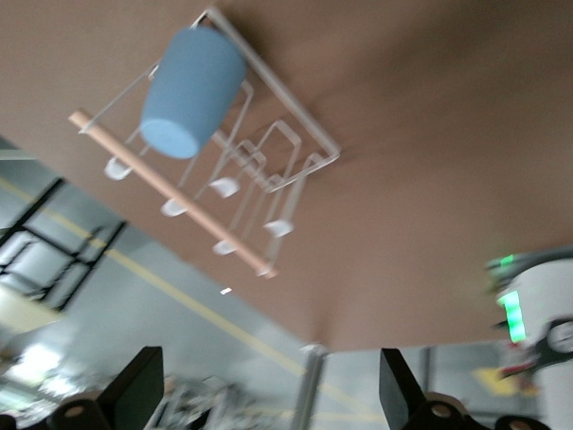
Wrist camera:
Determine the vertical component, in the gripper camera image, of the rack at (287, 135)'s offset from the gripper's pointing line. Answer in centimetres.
Around 13.7 centimeters up, I think.

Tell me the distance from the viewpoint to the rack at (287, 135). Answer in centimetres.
Its depth is about 47.5 centimeters.

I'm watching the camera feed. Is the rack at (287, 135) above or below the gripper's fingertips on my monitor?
The rack at (287, 135) appears above the gripper's fingertips in the photo.

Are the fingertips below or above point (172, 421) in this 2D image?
The fingertips appear above point (172, 421) in the 2D image.

